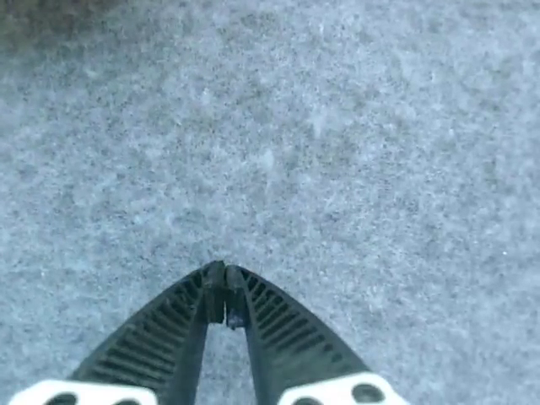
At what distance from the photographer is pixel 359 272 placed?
0.14 m

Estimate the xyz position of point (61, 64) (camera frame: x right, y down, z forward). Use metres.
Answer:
(-0.090, -0.058, 0.159)

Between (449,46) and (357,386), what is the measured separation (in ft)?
0.43

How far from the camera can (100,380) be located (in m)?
0.08

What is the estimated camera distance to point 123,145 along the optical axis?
0.497 feet

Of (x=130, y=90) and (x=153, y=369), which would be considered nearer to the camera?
(x=153, y=369)

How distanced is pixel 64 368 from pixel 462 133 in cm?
17.3

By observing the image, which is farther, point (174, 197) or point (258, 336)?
point (174, 197)

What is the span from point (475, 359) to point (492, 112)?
0.300 ft

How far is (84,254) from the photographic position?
146 mm

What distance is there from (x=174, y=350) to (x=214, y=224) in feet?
0.19

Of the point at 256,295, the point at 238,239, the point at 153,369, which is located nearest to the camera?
the point at 153,369

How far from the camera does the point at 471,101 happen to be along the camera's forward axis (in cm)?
14.7

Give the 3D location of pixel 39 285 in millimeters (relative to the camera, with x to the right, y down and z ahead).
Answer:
(-91, 32, 146)

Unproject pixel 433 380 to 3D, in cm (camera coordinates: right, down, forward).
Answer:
(5.6, 6.3, 13.6)

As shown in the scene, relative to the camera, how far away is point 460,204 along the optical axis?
0.467ft

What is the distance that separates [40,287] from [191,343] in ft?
0.26

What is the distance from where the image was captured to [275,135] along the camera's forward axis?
14.9 centimetres

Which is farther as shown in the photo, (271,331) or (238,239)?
(238,239)

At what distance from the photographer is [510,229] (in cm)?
14.0

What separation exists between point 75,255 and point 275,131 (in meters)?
0.09

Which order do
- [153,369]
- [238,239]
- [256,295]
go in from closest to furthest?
[153,369] → [256,295] → [238,239]

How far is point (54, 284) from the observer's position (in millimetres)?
145
